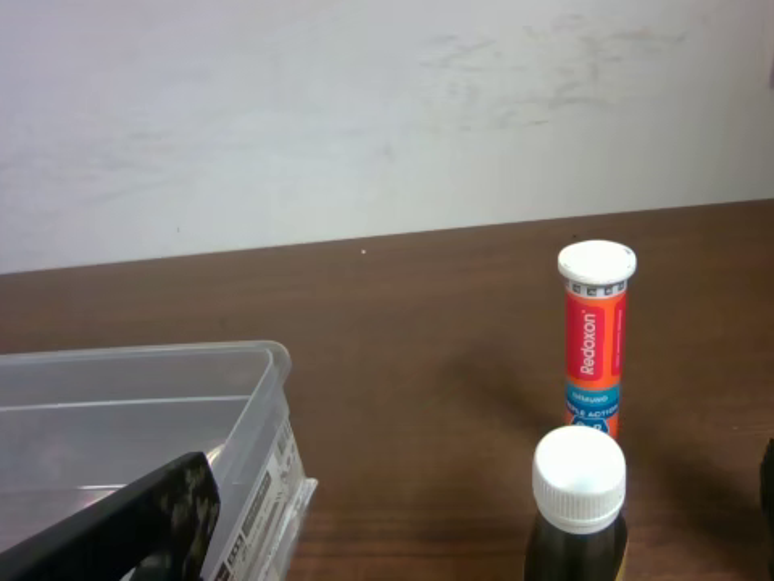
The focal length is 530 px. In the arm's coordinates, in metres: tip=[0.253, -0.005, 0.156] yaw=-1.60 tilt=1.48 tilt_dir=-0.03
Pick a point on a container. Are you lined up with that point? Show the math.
Container: at (74, 418)
Spot straight below the gripper: below the picture
Offset right in the picture ≈ -0.233 m
Offset up in the picture ≈ 0.153 m
Picture right, in the arm's axes = (cos(yaw), sin(yaw)) = (cos(-1.60), sin(-1.60)) = (-0.029, -1.000)
Picture up, in the arm's axes = (-sin(yaw), cos(yaw)) = (1.000, -0.029)
Move = offset right · picture right + offset up · picture up = -0.233 · (-0.029, -1.000) + 0.153 · (1.000, -0.029) = (0.160, 0.229) m
New position = tip + move = (0.253, -0.005) + (0.160, 0.229) = (0.413, 0.224) m
Distance to move = √(0.160² + 0.229²) = 0.279 m
Lined up (within 0.02 m)? 0.279 ≥ 0.02, so no
